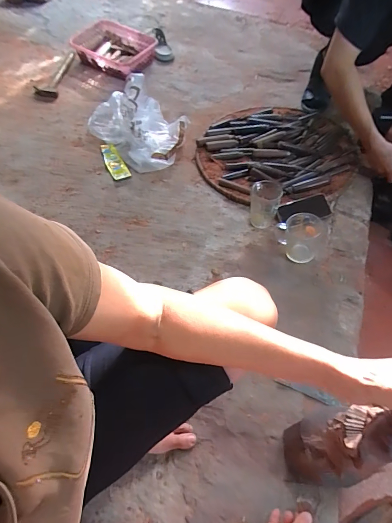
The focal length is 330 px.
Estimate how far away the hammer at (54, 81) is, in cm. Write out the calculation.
Edge pixels: (34, 93), (75, 54)
Actual size parallel to the image plane ≈ 20.5 cm
Apparent size = sqrt((75 - 34)^2 + (93 - 54)^2) = 57 px
Distance from the camera = focal length * actual size / apparent size = 330 * 20.5 / 57 = 118.7 cm
